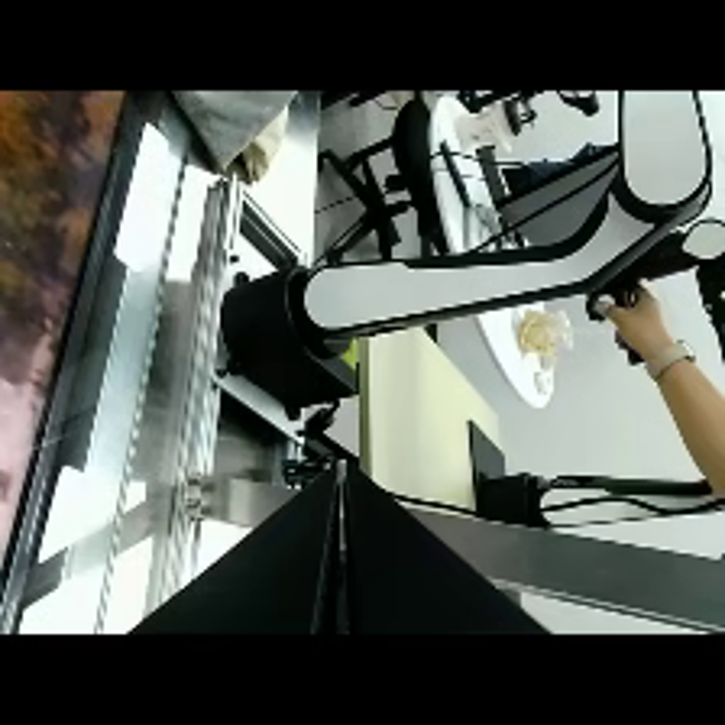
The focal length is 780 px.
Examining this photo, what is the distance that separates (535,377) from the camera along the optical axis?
1.810m

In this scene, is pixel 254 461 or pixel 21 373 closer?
pixel 21 373

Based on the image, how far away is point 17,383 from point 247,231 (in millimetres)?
363

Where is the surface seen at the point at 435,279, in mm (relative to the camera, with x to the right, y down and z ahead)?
(81, -80, 651)

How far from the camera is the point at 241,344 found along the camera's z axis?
0.693m

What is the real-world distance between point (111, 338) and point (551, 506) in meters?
0.672

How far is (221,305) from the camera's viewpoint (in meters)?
0.710

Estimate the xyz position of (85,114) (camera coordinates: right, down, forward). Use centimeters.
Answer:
(-20.6, -21.3, 63.5)

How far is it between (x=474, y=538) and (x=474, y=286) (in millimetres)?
233

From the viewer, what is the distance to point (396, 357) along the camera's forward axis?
3.287 ft

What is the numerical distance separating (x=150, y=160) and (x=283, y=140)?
286mm

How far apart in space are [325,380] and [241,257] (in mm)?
155

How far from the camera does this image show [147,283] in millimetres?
652

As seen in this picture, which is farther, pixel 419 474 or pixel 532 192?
pixel 532 192

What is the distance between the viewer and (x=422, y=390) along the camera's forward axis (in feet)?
3.460

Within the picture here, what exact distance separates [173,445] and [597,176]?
1.080 meters

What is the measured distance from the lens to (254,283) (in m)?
0.710

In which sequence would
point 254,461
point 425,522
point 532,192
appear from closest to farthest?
point 425,522 < point 254,461 < point 532,192

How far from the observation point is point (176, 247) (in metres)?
0.701

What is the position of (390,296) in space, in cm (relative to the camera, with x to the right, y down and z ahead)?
(4.4, -6.7, 65.9)

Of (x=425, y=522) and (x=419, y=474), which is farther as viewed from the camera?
(x=419, y=474)

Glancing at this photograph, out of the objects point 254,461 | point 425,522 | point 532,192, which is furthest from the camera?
point 532,192

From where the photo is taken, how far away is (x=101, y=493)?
21.65 inches
